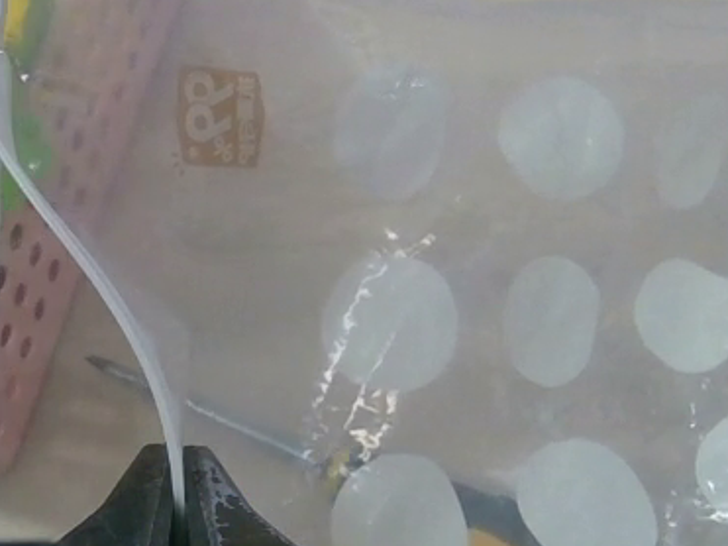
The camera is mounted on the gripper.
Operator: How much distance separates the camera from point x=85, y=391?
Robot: Close to 298 mm.
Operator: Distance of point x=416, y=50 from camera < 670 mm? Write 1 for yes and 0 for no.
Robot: 1
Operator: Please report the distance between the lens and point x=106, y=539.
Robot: I'd say 92 mm.
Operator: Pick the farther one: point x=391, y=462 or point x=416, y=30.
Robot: It would be point x=416, y=30.
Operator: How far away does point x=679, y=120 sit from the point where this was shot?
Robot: 309 mm, roughly.
